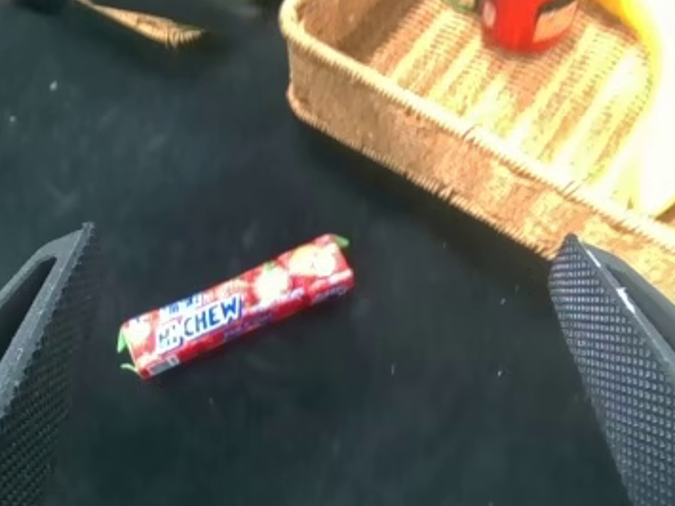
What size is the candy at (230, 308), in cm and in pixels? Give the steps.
Real size ~ 12.5 cm
Opposite edges: (129, 352), (344, 259)
Apparent size = sqrt((344 - 129)**2 + (352 - 259)**2) = 234 px
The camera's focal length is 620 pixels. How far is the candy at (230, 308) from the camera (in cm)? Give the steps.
Distance from the camera = focal length * real size / apparent size = 620 * 12.5 / 234 = 33.1 cm
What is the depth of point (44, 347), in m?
0.098
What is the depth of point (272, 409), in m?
0.327
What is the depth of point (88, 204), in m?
0.390
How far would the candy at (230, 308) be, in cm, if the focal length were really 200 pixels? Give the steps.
Distance from the camera = focal length * real size / apparent size = 200 * 12.5 / 234 = 10.7 cm
